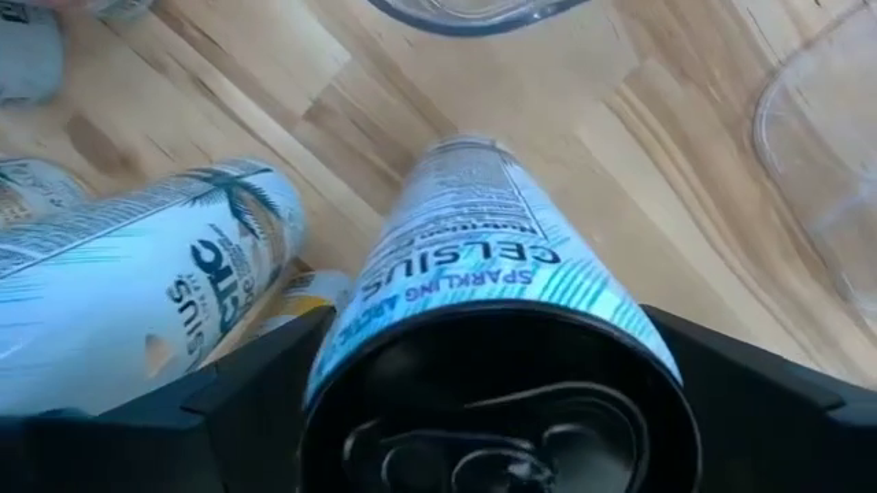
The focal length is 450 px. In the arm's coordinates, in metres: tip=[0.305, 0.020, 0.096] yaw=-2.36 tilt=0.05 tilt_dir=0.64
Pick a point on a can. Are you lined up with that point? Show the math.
Can: at (487, 344)
Where the gripper would land: (489, 321)
Error right in the image: about -0.003 m
Error up in the image: about 0.023 m, ignoring height (the point only appears below the landing spot because of the viewpoint)
Image right, in the arm's axes = (cos(yaw), sin(yaw)) = (cos(-2.36), sin(-2.36)) = (-0.710, -0.704)
Image up, in the arm's axes = (-sin(yaw), cos(yaw)) = (0.704, -0.710)
Move = error right * image right + error up * image up = -0.003 * (-0.710, -0.704) + 0.023 * (0.704, -0.710) = (0.018, -0.014) m
New position = tip + move = (0.305, 0.020) + (0.018, -0.014) = (0.323, 0.006) m
Distance to move = sqrt(0.018^2 + (-0.014)^2) = 0.023 m
Lined up (within 0.02 m)? 0.023 >= 0.02, so no
